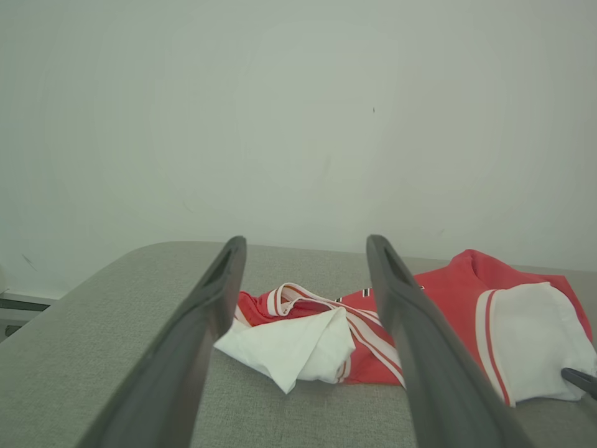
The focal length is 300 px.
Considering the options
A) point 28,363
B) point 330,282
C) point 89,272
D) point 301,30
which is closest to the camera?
point 28,363

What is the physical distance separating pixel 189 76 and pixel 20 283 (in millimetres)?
783

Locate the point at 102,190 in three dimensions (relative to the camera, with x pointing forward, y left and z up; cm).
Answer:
(71.5, 46.7, 8.1)

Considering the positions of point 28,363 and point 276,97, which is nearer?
point 28,363

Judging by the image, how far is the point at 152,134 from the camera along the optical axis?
0.66 m

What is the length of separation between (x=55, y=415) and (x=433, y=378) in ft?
1.04

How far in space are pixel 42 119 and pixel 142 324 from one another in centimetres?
63.7

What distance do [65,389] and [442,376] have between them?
1.095 feet

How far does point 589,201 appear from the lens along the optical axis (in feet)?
2.00

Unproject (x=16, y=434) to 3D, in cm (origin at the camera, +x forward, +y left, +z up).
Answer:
(22.2, 22.8, -17.0)

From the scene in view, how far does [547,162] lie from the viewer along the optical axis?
0.60 meters

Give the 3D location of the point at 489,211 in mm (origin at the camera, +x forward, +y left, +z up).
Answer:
(639, -415, 28)

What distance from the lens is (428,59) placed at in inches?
22.28

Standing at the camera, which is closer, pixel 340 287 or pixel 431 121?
pixel 340 287

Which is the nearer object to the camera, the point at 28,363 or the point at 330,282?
the point at 28,363

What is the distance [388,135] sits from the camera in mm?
613

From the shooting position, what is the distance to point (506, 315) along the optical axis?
293mm

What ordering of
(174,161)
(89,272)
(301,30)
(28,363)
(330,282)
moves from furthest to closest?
(89,272)
(174,161)
(301,30)
(330,282)
(28,363)

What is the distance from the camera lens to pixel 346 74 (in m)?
0.59

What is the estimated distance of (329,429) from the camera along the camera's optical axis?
0.23m

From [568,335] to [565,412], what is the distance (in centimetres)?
7.7

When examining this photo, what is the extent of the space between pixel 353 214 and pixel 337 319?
1.420 feet

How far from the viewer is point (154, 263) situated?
1.600ft
